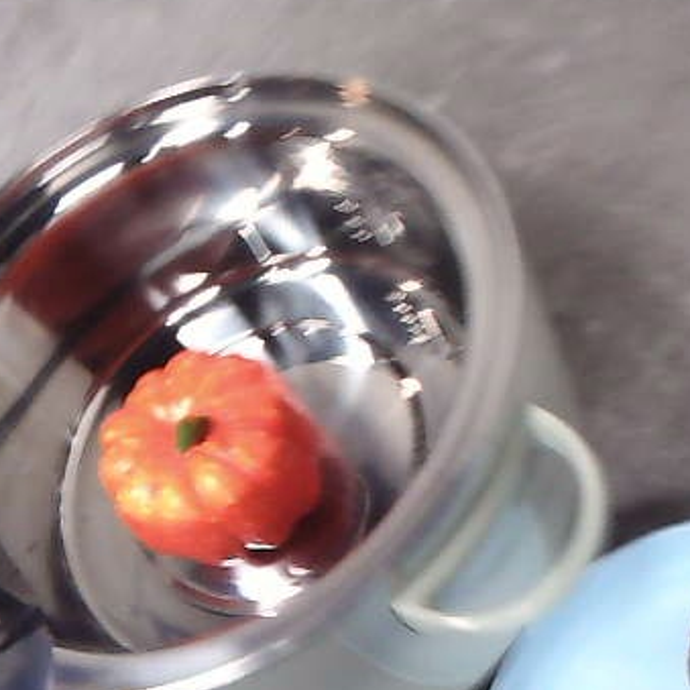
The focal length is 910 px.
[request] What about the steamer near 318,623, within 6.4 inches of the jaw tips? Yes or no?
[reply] Yes.
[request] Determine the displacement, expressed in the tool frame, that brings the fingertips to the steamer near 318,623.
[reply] Left by 0.6 inches, down by 2.2 inches and forward by 3.6 inches.
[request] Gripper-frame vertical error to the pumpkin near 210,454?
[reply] Down by 1.6 inches.
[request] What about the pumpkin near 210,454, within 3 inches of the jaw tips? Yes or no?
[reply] No.
